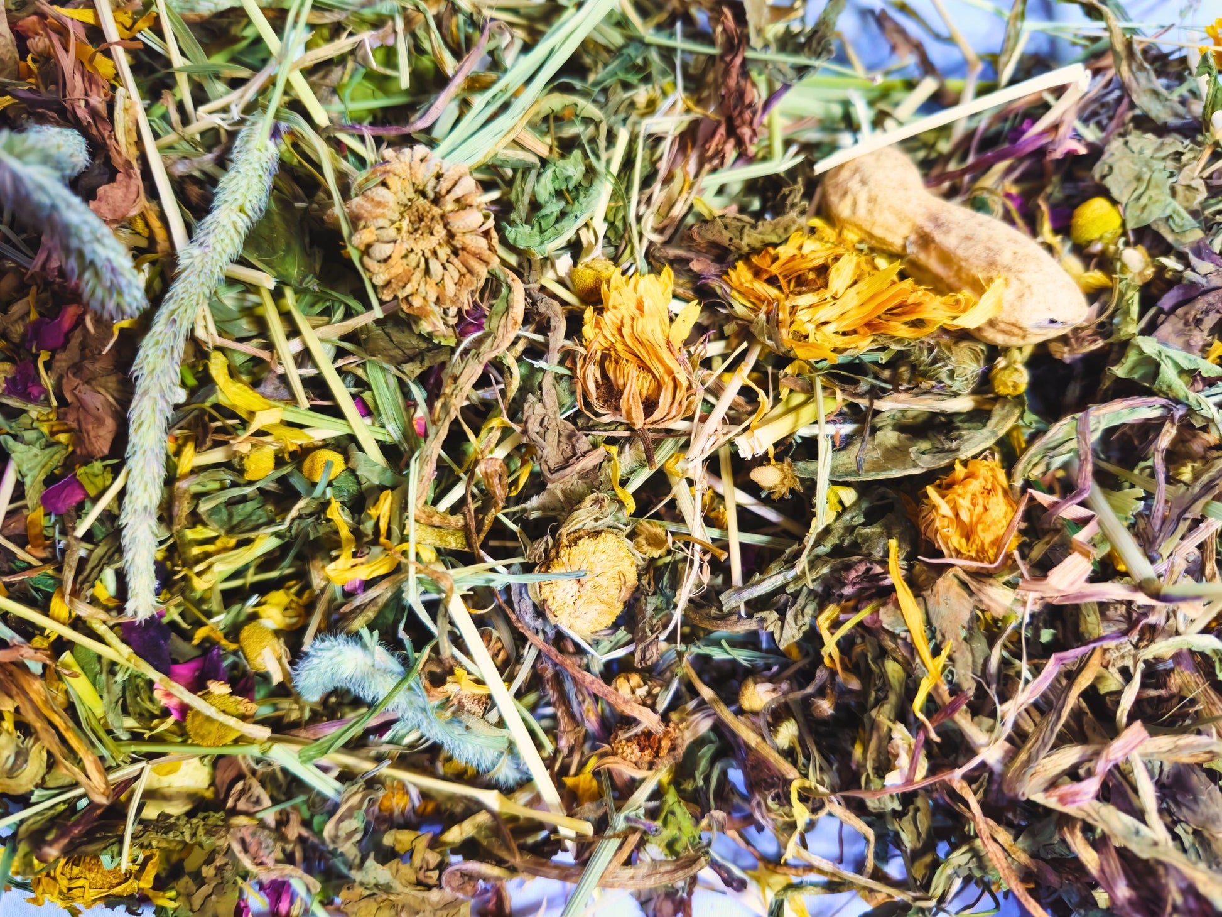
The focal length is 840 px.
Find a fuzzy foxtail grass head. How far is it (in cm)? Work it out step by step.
Pixel: (171, 343)
Edge pixels: (127, 608), (255, 120)
Apparent span = √((255 - 127)² + (608 - 120)²) = 505 px
Real span ≈ 6.9 cm
Depth = focal length × real span / apparent span = 840 × 6.9 / 505 = 11.5 cm
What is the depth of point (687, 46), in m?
0.140
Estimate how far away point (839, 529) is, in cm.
14.3
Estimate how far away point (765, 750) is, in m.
0.143
